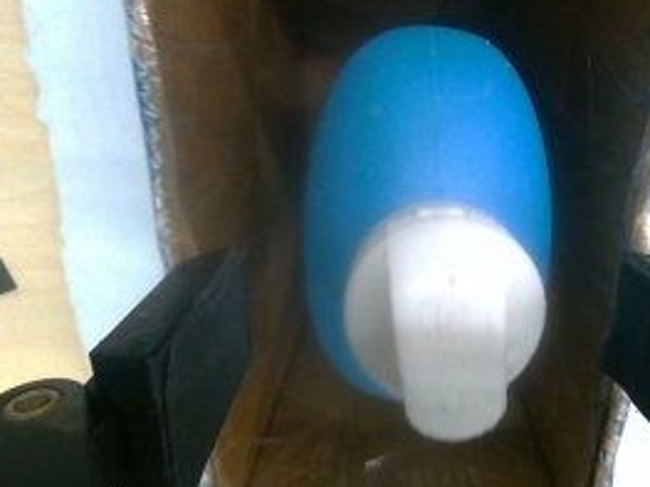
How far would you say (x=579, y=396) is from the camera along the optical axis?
0.417 feet

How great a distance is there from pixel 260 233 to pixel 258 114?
0.038m

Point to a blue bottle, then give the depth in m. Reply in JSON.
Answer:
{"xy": [431, 159], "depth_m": 0.099}

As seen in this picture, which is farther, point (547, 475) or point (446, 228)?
point (547, 475)

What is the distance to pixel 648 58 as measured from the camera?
9.8 cm

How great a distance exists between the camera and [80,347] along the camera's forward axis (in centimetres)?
32.8

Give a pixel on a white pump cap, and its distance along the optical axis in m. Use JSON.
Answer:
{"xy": [446, 320], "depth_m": 0.077}

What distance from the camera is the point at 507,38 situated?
206 mm

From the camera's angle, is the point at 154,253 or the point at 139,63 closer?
the point at 139,63

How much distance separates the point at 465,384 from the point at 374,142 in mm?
49

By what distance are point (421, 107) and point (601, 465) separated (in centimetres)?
9.1

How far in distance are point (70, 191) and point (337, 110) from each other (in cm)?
22.5

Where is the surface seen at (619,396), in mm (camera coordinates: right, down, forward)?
(60, 31, 104)

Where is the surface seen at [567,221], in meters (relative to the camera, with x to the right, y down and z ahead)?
(0.064, -0.006, 0.136)

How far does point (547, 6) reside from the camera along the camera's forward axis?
6.31 inches

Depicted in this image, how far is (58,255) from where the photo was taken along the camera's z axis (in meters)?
0.311

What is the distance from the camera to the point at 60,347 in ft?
1.081

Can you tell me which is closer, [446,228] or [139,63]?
[446,228]

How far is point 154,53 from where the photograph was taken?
0.103 metres
